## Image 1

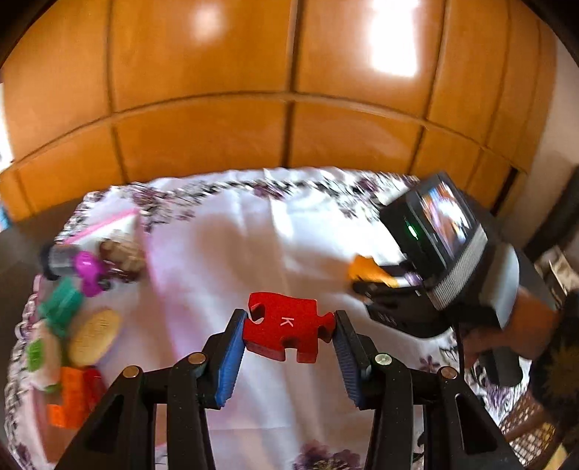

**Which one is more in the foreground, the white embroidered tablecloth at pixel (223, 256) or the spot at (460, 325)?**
Pretty sure it's the spot at (460, 325).

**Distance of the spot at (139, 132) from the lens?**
The camera is 14.7 in from the spot at (139, 132).

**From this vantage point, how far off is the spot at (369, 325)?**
8.6 in from the camera.

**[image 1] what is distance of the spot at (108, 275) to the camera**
Maybe 8.0 in.

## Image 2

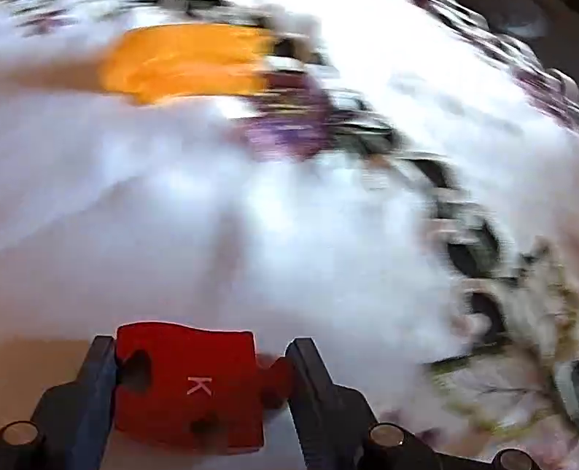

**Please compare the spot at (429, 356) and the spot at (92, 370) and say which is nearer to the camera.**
That's the spot at (92, 370).

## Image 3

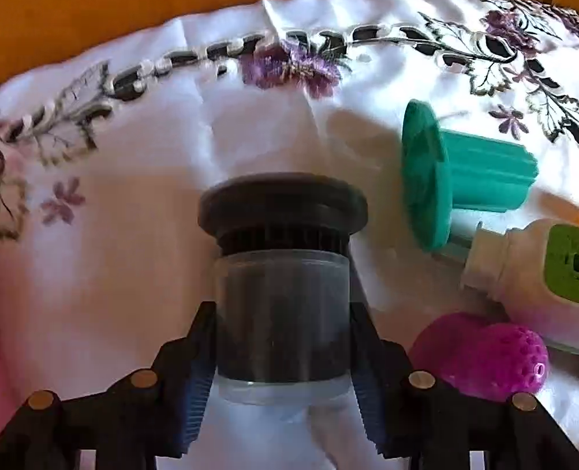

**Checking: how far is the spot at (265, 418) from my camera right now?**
4.6 in, roughly.

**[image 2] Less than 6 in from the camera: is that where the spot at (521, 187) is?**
nope

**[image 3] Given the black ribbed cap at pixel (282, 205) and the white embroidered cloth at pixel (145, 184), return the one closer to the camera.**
Pretty sure it's the black ribbed cap.

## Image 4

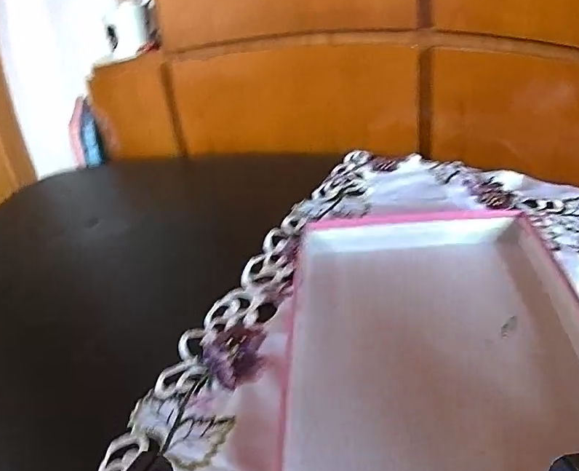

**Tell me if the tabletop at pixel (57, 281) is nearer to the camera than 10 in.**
nope

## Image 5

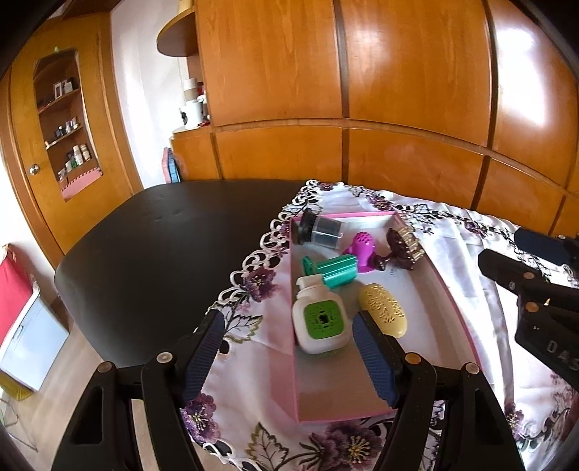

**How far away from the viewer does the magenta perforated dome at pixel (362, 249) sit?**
Around 11.3 in.

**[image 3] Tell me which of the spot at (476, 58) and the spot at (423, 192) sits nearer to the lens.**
The spot at (423, 192) is closest.

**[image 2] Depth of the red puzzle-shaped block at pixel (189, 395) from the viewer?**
It's roughly 4.1 in from the lens.

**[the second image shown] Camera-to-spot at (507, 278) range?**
The depth is 6.4 in.

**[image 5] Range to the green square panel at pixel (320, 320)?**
Depth: 7.9 in.

